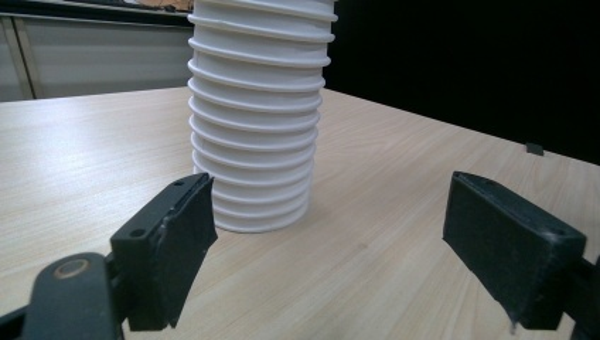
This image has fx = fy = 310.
what depth is pixel (537, 320) at
A rough figure will do.
Answer: Approx. 7 centimeters.
Would pixel (303, 65) be more than 20 centimeters from the camera in this shot?
Answer: No.
Which one is farther, camera-wise: pixel (119, 126) or pixel (106, 247)?
Answer: Pixel (119, 126).
Of pixel (544, 248) and pixel (170, 138), which one is farther from the camera?
Answer: Pixel (170, 138).
Is pixel (57, 41) less than 50 centimeters away from where the picture was taken?
Answer: No.
Measure the straight-line distance from pixel (57, 41) to pixel (544, 248). A rough figure will do.
Answer: Approx. 169 centimeters.
